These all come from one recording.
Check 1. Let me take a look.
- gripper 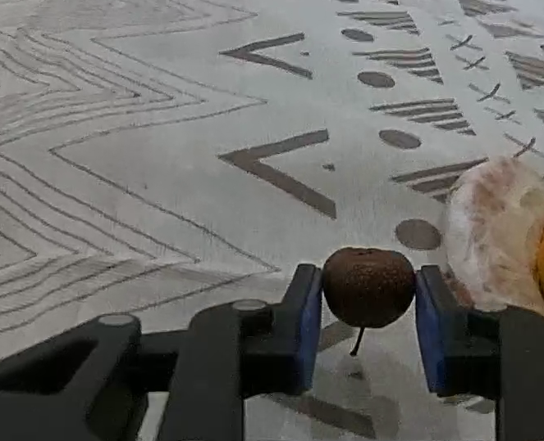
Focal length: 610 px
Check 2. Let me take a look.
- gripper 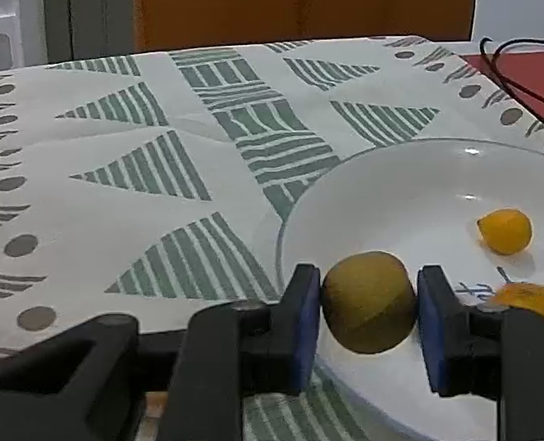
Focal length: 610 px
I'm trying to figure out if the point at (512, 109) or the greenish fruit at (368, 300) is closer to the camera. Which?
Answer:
greenish fruit at (368, 300)
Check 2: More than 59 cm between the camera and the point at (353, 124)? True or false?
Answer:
False
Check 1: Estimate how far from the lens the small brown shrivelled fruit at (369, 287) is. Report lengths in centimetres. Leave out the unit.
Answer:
14.1
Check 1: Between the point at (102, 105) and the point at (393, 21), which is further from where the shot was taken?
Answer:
point at (393, 21)
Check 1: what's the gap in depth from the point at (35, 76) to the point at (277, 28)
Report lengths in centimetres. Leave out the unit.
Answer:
6.3
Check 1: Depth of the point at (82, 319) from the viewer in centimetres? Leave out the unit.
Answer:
17.2
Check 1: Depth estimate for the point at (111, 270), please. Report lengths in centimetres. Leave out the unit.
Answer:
18.5
